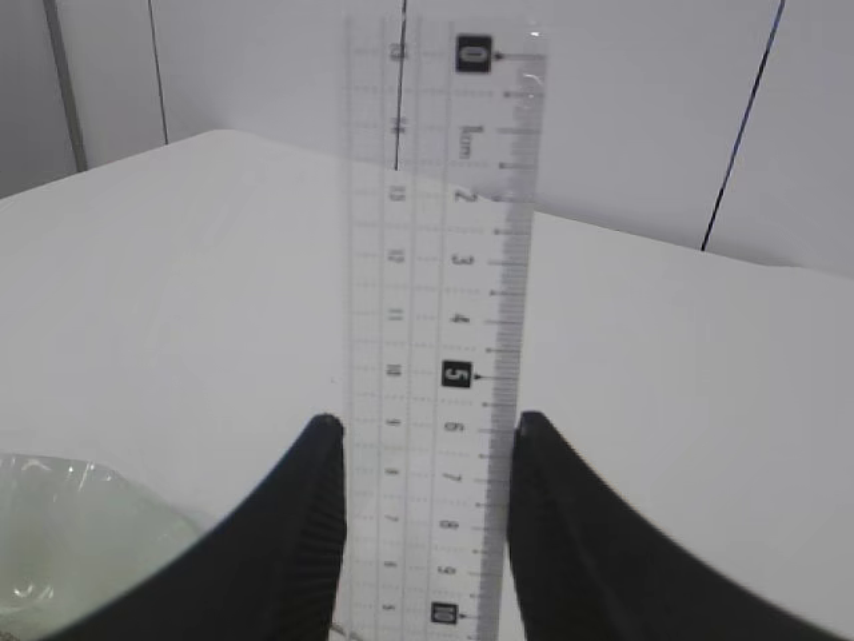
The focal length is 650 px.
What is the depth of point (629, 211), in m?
0.792
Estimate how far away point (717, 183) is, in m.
0.735
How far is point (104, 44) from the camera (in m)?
1.042
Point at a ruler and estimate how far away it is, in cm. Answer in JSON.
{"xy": [443, 96], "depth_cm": 9.8}
